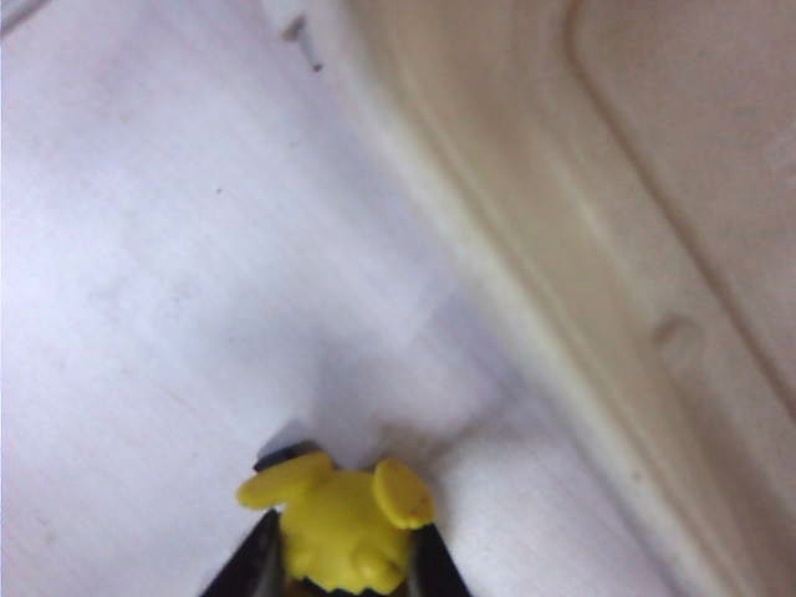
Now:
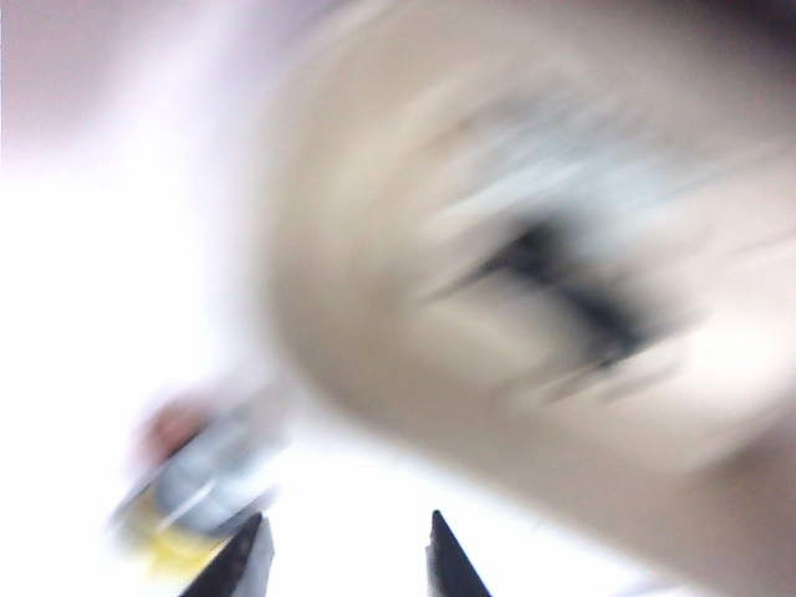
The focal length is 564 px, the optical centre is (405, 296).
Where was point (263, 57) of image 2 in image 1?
out of view
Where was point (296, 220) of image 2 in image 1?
out of view
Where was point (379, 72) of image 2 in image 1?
out of view
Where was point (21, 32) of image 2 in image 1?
out of view
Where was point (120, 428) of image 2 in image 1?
out of view
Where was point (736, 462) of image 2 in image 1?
out of view
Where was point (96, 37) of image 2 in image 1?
out of view
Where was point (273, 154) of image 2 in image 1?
out of view
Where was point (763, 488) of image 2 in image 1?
out of view
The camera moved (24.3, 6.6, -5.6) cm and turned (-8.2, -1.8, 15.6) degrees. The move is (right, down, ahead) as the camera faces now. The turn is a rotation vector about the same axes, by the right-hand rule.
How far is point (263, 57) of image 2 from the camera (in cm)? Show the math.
Match in image 1: out of view, so can't triangulate
Depth ≈ 15.2 cm
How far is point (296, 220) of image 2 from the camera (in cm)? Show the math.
Match in image 1: out of view, so can't triangulate
Depth ≈ 16.8 cm
